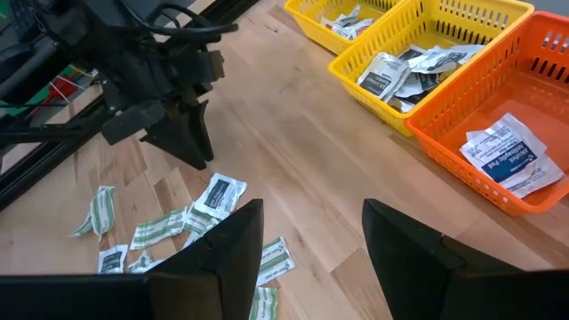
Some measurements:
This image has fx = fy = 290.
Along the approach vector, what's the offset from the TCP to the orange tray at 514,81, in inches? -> 7.5 in along the approach axis.
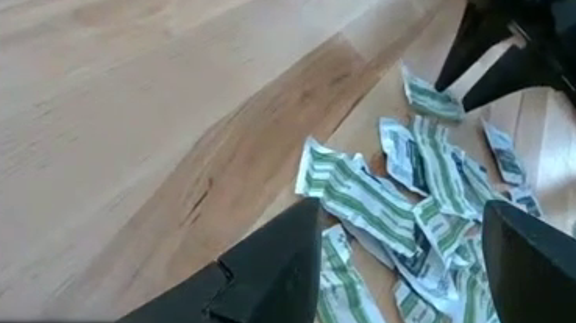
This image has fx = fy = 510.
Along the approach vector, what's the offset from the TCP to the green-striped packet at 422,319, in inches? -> 4.6 in along the approach axis.
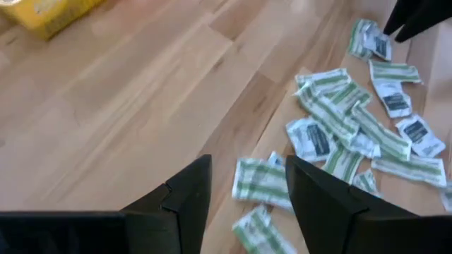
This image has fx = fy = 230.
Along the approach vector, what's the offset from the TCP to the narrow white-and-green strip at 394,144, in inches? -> 6.1 in along the approach axis.
